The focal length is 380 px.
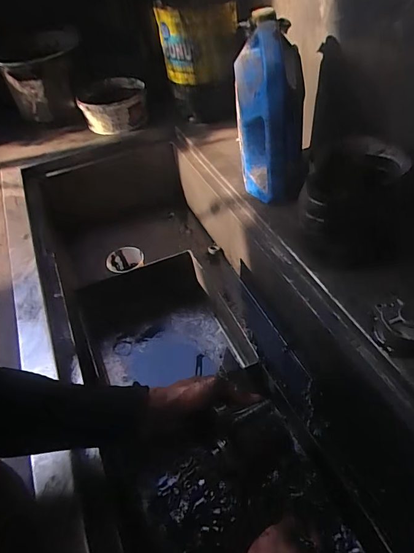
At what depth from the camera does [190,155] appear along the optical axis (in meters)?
1.058

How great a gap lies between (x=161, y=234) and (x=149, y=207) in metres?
0.088

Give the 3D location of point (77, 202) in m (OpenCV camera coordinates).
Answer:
(-0.369, -0.209, 1.097)

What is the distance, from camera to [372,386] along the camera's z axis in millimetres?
564

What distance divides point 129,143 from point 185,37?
0.319 meters

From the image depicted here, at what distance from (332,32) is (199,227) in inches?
22.75

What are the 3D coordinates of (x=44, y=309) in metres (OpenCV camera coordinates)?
(-0.284, 0.057, 0.668)

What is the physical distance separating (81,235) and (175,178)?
0.332 metres

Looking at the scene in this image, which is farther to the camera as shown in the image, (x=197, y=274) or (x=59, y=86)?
(x=59, y=86)

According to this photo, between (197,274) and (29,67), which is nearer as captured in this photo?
(197,274)

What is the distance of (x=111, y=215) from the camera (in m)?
1.136

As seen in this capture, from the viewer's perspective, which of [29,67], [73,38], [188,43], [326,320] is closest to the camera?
[326,320]

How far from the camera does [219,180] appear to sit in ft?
3.063

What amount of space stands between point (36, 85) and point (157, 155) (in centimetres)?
37.3

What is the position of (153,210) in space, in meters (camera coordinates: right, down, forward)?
(-0.161, -0.200, 1.158)

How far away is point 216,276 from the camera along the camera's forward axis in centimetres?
99.8

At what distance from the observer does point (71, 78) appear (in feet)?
3.806

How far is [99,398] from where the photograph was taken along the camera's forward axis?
445 mm

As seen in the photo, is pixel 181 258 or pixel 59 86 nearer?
pixel 181 258

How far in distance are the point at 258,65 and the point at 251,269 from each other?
403 mm

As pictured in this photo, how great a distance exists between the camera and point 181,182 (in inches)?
45.66

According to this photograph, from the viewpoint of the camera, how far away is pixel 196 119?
1108mm

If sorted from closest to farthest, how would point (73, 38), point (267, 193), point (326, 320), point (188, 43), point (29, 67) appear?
1. point (326, 320)
2. point (267, 193)
3. point (188, 43)
4. point (29, 67)
5. point (73, 38)
